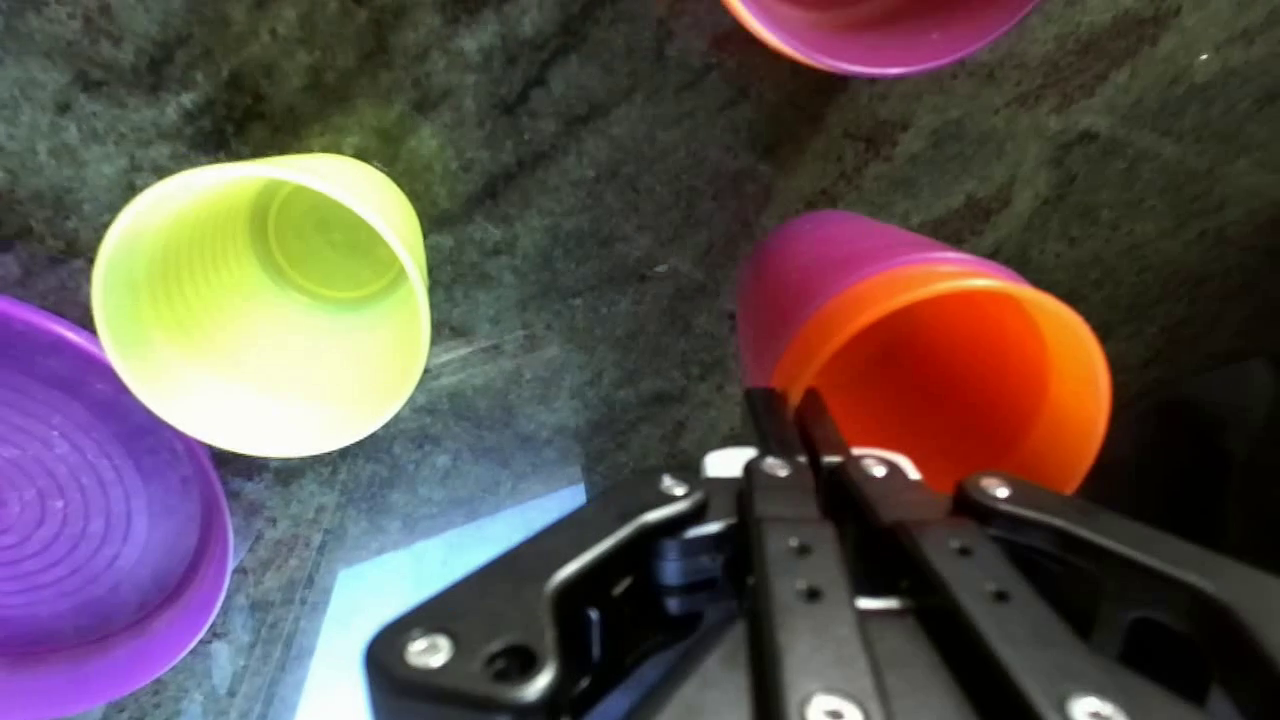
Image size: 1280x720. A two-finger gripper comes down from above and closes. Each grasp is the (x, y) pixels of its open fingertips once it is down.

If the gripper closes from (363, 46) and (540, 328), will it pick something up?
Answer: No

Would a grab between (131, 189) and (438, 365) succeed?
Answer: Yes

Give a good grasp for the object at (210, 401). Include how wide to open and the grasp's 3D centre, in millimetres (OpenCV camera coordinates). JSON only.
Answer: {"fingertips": [[137, 178], [430, 375]], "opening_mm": 90, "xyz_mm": [-98, -22, 206]}

